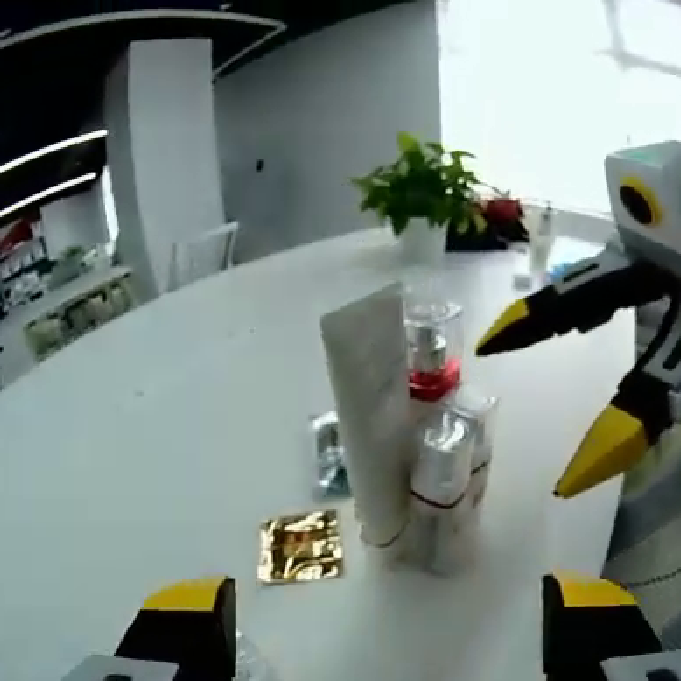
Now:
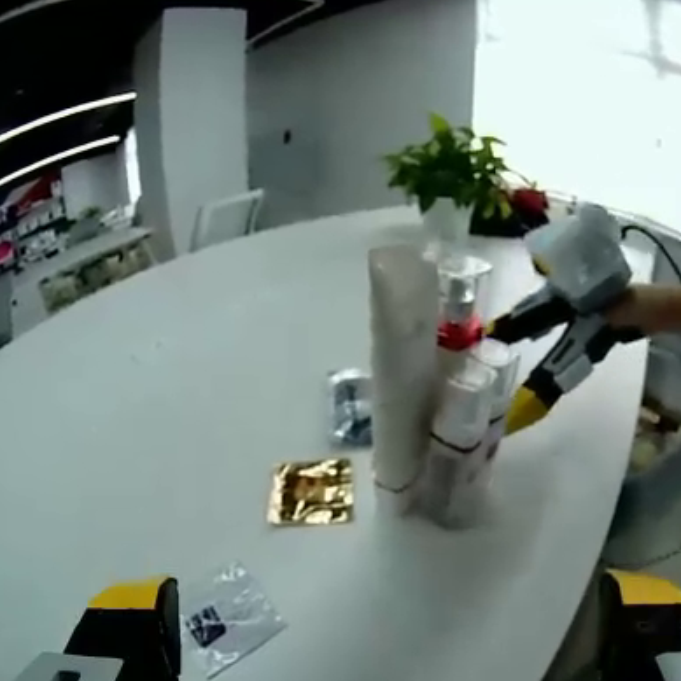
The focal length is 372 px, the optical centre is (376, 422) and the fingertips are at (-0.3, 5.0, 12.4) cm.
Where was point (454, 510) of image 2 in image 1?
[442, 560]
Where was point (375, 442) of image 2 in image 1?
[355, 498]
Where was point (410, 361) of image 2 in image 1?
[381, 419]
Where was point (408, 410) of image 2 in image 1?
[386, 466]
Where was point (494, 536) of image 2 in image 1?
[486, 580]
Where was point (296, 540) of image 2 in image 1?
[288, 597]
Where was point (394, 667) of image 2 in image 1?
out of view
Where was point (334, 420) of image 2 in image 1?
[318, 468]
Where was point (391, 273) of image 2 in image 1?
[349, 335]
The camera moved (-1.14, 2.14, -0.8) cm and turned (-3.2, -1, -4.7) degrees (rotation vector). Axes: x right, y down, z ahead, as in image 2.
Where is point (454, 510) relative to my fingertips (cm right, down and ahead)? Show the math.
Match in image 1: (442, 560)
Lens distortion: too large to triangulate
Depth ≈ 24.8 cm
Right of the camera ≈ 5.4 cm
Down from the camera ≈ 6.1 cm
Offset = (right, down, depth) - fingertips = (5.4, 6.1, 24.8) - (-0.3, 5.0, 12.4) = (5.7, 1.1, 12.4) cm
Is that point where the fingertips would close? no
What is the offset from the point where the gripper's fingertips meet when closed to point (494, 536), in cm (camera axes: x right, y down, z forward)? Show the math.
Match in image 1: (486, 580)
Lens distortion: too large to triangulate
Depth ≈ 24.9 cm
Right of the camera ≈ 8.5 cm
Down from the camera ≈ 8.2 cm
Offset = (right, down, depth) - fingertips = (8.5, 8.2, 24.9) - (-0.3, 5.0, 12.4) = (8.8, 3.2, 12.5) cm
Is that point where the fingertips would close? no
